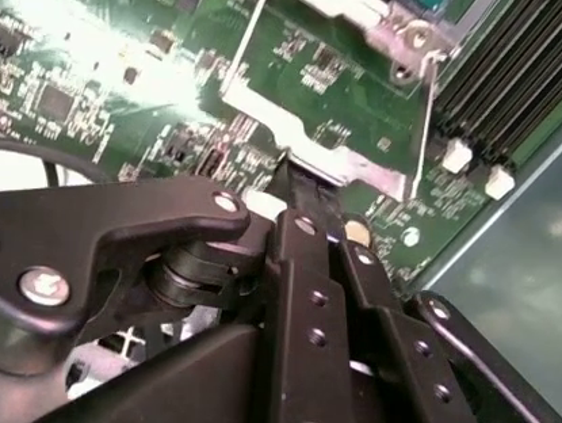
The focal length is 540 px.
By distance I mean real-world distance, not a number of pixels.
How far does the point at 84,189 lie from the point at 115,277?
0.055ft

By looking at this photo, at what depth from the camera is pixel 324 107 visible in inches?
7.74

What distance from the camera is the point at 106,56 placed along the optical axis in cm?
18.4

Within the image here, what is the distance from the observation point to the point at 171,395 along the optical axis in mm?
68

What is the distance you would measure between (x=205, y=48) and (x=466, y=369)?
132 mm

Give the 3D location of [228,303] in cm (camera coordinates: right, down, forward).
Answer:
(-1.1, 2.0, 11.4)

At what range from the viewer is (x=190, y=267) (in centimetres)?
11.0

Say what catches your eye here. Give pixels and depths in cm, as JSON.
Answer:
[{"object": "thin silvery metal cpu cover", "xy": [295, 134], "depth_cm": 16.8}]

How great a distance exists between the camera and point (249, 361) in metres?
0.081

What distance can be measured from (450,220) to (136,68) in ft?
0.447

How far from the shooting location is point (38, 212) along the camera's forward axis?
0.081m

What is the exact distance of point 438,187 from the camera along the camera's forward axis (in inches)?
8.48

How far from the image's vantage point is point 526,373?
0.168 meters

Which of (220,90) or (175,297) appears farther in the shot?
(220,90)

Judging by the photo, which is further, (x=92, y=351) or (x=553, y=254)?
(x=553, y=254)

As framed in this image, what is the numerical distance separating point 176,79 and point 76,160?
0.047 m

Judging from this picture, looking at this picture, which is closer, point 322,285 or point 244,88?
point 322,285

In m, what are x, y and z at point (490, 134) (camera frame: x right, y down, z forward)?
(0.077, -0.028, 0.201)
